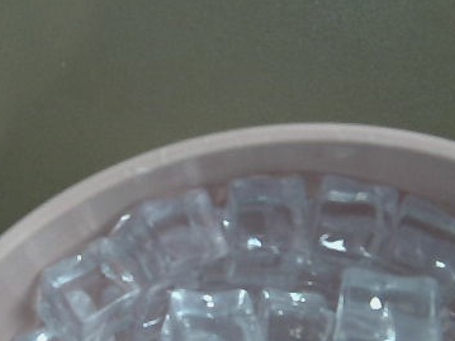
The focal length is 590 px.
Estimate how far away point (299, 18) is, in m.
0.208
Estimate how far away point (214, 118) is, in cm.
21.3
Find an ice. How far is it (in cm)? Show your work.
Pixel: (387, 323)
Endpoints: (337, 311), (439, 326)
Size in pixels = √((439 − 337)² + (326 − 311)²) = 103 px
Physical size ≈ 2.6 cm
Distance from the camera = focal length × physical size ÷ size in pixels = 590 × 2.6 ÷ 103 = 14.9 cm
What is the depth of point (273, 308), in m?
0.164
